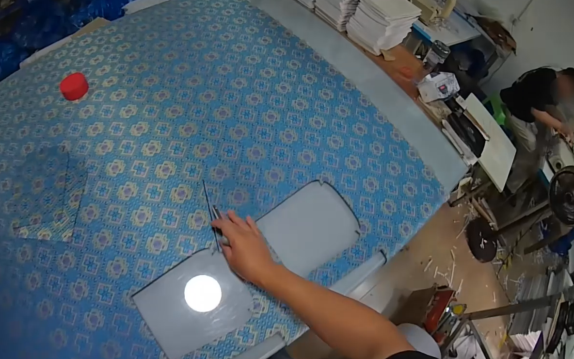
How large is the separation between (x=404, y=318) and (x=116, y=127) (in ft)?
4.824

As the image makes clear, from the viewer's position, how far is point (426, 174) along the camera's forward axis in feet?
2.659

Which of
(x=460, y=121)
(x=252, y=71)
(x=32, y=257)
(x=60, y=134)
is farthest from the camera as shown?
(x=460, y=121)

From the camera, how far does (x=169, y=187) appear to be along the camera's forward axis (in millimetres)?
632

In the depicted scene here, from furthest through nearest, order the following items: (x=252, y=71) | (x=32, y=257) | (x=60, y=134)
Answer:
(x=252, y=71) → (x=60, y=134) → (x=32, y=257)

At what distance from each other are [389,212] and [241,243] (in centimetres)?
39.9

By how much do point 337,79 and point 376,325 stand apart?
736mm

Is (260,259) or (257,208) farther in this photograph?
(257,208)

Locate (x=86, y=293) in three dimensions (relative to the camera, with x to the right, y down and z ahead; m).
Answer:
(-0.411, 0.233, 0.481)

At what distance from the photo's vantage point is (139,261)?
542 mm

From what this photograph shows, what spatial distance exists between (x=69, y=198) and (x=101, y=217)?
0.350ft

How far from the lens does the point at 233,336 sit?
51.7 cm

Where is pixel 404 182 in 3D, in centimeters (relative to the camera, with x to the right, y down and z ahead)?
(32.6, 0.3, 78.0)

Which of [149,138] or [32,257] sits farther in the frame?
[149,138]

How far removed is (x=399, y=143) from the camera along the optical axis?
0.843 m

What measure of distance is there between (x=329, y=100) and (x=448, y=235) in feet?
4.743

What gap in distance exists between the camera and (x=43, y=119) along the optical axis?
2.074ft

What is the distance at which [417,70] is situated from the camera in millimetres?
1055

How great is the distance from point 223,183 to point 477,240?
190.8 cm

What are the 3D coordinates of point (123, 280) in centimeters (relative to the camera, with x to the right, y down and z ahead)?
(-32.8, 20.2, 51.4)

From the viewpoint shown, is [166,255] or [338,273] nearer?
[166,255]

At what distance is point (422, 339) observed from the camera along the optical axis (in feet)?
3.646

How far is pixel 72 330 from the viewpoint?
43.6 cm
